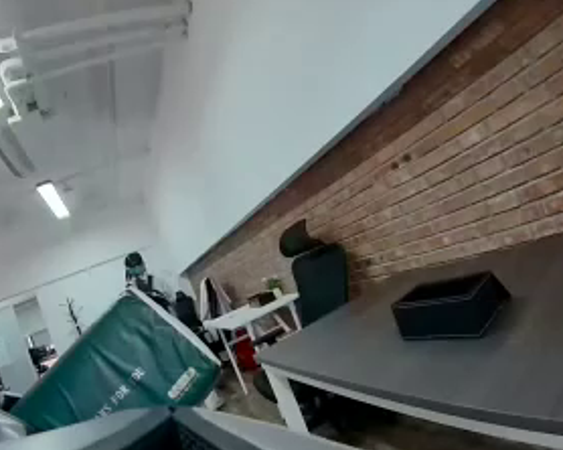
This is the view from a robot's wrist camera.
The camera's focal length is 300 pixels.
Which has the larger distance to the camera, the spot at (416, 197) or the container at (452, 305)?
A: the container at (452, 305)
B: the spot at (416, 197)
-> B
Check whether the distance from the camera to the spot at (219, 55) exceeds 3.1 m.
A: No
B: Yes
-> A
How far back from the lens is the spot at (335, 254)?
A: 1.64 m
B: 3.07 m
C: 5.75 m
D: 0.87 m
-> A
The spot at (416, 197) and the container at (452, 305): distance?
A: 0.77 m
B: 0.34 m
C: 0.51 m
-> A
